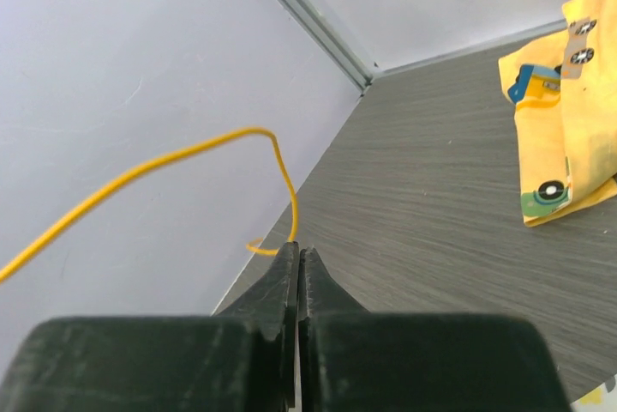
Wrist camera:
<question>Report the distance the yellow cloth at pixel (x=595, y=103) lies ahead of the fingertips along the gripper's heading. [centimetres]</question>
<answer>17.1 centimeters</answer>
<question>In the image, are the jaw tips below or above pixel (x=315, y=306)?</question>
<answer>Above</answer>
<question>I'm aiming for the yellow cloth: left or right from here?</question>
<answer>Right</answer>
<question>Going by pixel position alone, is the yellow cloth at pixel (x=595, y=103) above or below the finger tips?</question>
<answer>Above</answer>
